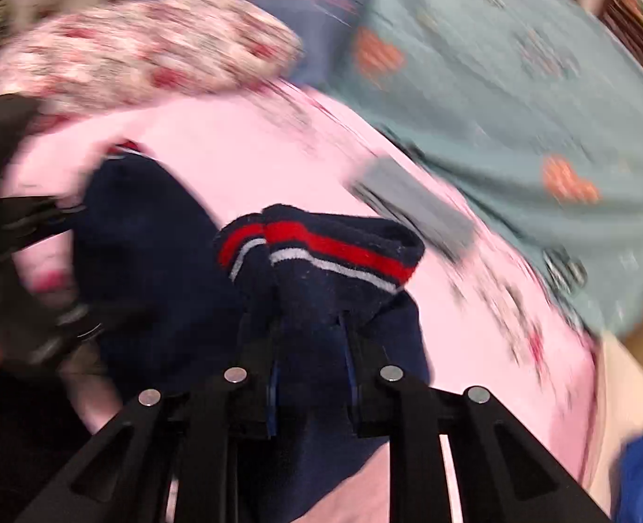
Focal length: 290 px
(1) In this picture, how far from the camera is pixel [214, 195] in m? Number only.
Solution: 0.371
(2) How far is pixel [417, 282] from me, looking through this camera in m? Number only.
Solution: 0.420
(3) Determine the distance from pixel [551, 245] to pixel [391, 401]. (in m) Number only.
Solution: 0.763
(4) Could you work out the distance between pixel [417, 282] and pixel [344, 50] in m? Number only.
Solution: 0.691
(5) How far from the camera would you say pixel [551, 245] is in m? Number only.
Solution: 0.568
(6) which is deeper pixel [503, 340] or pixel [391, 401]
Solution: pixel [503, 340]
